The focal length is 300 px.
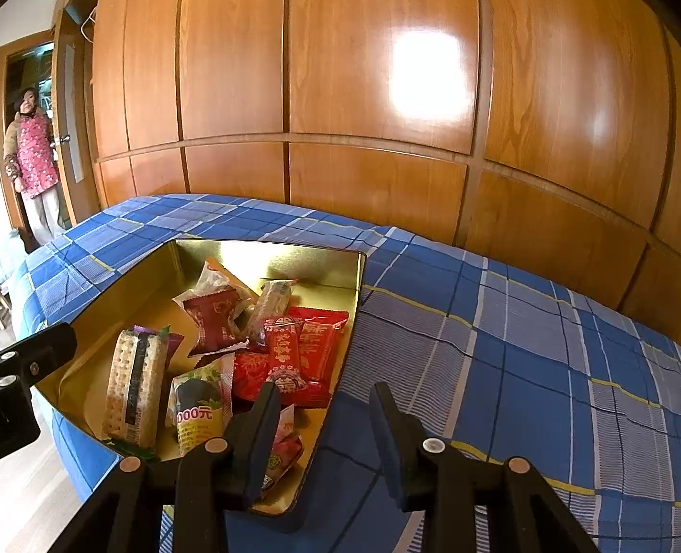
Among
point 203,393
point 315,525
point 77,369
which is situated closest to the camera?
point 315,525

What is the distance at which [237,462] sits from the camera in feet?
0.203

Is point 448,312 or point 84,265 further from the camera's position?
point 84,265

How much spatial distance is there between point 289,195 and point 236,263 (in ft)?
1.095

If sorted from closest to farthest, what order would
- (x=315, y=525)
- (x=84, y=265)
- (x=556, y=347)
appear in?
(x=315, y=525)
(x=556, y=347)
(x=84, y=265)

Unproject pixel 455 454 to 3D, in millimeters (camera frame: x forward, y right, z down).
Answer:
(67, 33, 48)

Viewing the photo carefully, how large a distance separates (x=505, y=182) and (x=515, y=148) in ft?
0.216

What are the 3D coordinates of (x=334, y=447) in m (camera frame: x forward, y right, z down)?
(0.183, -0.003, 0.121)

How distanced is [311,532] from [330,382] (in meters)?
0.122

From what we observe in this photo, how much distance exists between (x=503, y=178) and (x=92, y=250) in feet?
2.684

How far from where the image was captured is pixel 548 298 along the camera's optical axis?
0.383 meters

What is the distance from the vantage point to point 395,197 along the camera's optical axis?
21.46 inches

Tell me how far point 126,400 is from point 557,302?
554mm

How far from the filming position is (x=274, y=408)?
3.65 inches

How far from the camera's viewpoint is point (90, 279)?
369 mm

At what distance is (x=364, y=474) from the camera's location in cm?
16.7

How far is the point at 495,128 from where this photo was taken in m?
0.399

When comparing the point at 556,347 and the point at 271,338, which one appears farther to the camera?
the point at 556,347

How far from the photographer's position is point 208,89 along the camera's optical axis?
1.947ft

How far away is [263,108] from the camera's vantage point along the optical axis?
57.0 centimetres

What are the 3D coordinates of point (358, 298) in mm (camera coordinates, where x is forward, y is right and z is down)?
(254, 16, 19)

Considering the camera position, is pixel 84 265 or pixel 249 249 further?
pixel 84 265

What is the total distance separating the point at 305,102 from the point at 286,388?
0.550m
